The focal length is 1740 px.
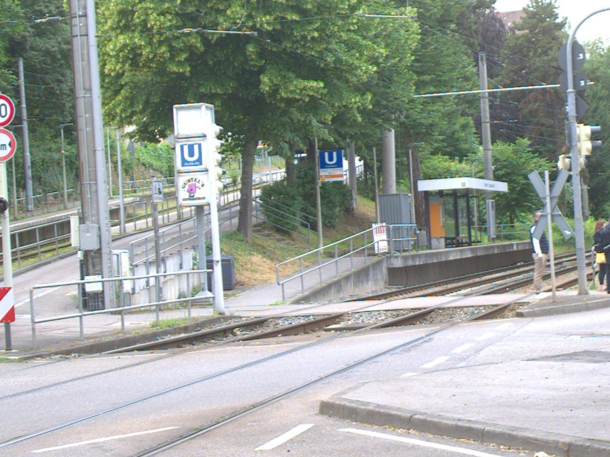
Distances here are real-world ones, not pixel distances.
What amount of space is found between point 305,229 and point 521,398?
43.1 metres

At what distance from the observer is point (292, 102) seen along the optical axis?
4783cm

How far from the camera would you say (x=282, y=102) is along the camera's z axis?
48.7 meters

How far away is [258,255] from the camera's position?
158ft

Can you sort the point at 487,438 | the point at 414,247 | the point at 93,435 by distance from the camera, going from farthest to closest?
the point at 414,247, the point at 93,435, the point at 487,438

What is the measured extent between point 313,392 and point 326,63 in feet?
105

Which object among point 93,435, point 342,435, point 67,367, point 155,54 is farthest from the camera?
point 155,54

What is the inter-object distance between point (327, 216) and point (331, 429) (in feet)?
167

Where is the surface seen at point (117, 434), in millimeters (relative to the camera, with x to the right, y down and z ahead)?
(-1490, 1631, 13834)

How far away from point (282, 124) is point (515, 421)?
36491 millimetres

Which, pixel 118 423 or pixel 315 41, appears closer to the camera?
pixel 118 423

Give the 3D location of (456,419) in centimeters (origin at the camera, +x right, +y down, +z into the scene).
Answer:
(110, 139, 1265)

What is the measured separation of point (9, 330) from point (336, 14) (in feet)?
64.7

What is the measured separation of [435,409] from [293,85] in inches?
1345

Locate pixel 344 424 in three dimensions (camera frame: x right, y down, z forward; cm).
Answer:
(31, 154, 1371)

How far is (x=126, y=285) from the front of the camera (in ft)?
112

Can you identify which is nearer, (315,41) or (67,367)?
(67,367)

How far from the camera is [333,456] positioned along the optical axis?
38.7ft

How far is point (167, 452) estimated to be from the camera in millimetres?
12585

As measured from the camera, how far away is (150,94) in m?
48.3

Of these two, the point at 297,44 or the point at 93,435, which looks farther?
the point at 297,44

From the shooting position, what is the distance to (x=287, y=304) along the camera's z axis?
40.3 metres

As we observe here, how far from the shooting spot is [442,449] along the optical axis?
11982 mm
